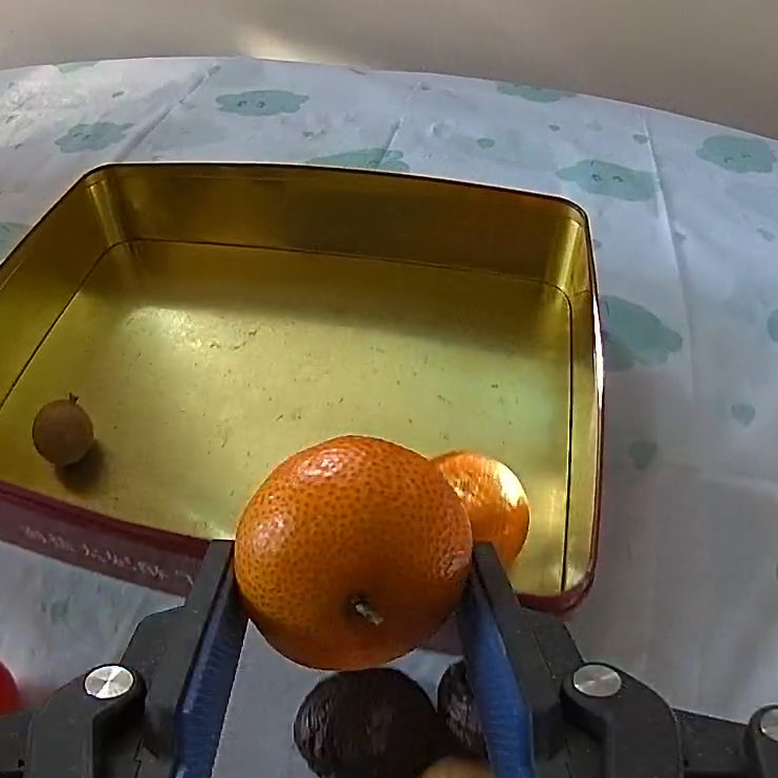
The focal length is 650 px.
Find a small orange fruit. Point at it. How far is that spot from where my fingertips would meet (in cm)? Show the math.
Where the fingertips would meet: pixel (353, 572), depth ≈ 12.9 cm
Small orange fruit: pixel (496, 503), depth ≈ 18.4 cm
Ahead = object depth − fingertip depth = 18.4 − 12.9 = 5.5 cm
Right of the fingertips ≈ 4.2 cm
Down from the fingertips ≈ -0.4 cm
Distance = √(ahead² + right² + down²) = √(5.5² + 4.2² + (-0.4)²) = 6.9 cm
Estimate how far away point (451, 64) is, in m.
0.54
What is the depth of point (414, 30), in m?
0.53
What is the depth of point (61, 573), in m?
0.21
